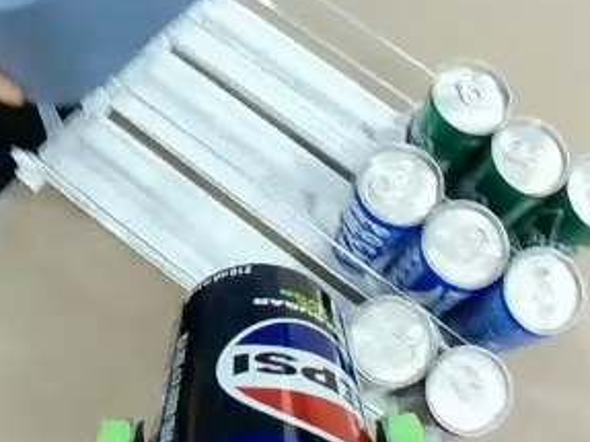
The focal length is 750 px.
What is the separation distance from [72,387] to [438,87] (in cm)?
32.9

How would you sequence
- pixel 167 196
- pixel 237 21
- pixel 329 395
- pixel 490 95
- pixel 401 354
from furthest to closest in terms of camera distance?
pixel 237 21, pixel 167 196, pixel 490 95, pixel 401 354, pixel 329 395

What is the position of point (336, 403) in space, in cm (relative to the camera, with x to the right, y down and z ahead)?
(0.8, 3.4, 13.7)

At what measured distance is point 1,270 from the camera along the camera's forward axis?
533mm

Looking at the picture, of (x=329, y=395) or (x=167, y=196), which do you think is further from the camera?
(x=167, y=196)

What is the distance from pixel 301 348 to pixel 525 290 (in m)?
0.293

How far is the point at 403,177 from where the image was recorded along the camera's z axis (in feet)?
1.422

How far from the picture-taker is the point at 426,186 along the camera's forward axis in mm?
433

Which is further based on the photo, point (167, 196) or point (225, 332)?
point (167, 196)

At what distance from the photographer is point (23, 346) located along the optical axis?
51.8 cm

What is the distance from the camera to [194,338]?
0.164 m

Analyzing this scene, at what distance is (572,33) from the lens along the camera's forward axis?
0.641m

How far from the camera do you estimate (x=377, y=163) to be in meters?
0.434

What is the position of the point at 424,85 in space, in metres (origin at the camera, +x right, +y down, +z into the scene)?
(0.109, -0.114, 0.609)

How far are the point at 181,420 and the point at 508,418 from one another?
1.482 feet

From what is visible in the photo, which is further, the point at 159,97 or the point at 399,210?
the point at 159,97

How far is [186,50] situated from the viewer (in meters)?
0.596

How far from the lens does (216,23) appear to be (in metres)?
0.607

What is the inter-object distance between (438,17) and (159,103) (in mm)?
257

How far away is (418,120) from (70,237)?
271 millimetres

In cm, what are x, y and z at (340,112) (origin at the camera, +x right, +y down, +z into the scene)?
(3.7, -8.7, 59.1)

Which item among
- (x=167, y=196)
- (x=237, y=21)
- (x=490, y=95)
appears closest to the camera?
(x=490, y=95)

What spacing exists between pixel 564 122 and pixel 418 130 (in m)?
0.196
